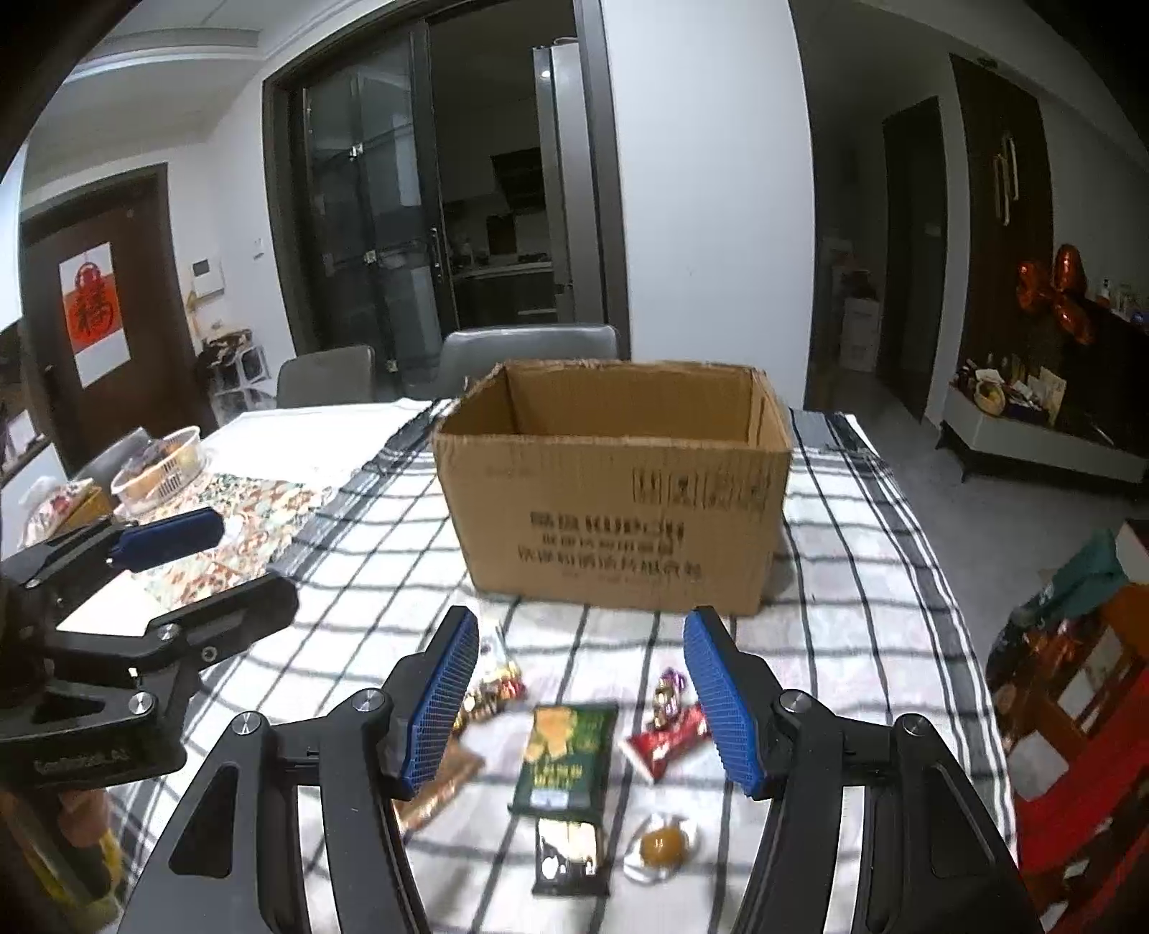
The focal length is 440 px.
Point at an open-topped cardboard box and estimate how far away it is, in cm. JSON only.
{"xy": [618, 504], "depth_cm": 27.6}
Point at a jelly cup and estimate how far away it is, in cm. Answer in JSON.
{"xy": [661, 848], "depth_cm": 17.5}
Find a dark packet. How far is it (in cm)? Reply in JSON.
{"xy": [568, 856], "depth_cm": 18.2}
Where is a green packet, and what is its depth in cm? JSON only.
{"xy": [568, 755], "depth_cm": 22.3}
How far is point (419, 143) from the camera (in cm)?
118.2
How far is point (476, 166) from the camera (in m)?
2.896
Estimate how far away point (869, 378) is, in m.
2.792
